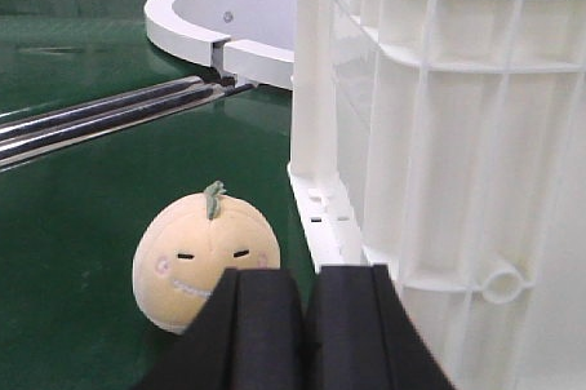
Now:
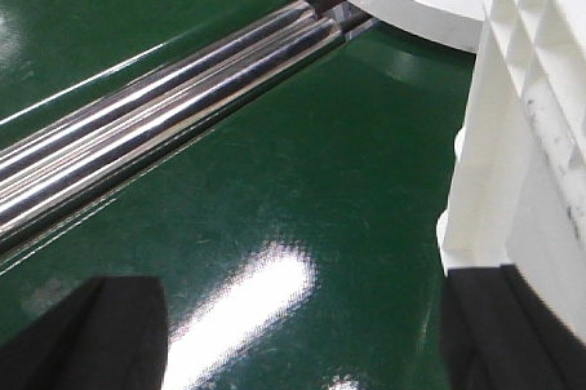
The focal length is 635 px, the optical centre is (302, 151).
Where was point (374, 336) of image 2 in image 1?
hidden
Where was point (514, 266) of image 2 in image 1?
on the gripper
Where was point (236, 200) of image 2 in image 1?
[131, 162]
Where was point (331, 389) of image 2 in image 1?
hidden
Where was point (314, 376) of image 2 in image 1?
hidden
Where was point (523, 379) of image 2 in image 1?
on the gripper
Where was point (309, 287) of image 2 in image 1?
hidden
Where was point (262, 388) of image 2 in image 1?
hidden
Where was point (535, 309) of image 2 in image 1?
on the gripper
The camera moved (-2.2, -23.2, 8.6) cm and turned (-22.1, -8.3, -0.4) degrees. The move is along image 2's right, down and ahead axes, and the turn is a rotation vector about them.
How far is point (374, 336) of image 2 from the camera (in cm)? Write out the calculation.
In image 1: hidden, so can't triangulate
Estimated depth ≈ 36.0 cm
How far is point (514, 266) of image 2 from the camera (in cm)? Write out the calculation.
In image 1: it moves with the camera, so can't triangulate
Estimated depth ≈ 10.5 cm
